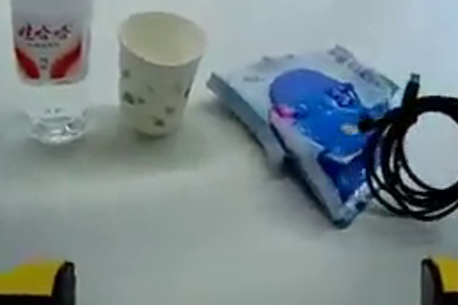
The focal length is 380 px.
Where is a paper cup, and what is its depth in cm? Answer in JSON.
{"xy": [160, 43], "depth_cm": 26.4}
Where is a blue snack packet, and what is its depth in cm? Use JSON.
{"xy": [302, 103], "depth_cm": 34.7}
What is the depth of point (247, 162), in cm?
29.8
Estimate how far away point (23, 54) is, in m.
0.198
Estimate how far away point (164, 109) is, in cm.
26.8
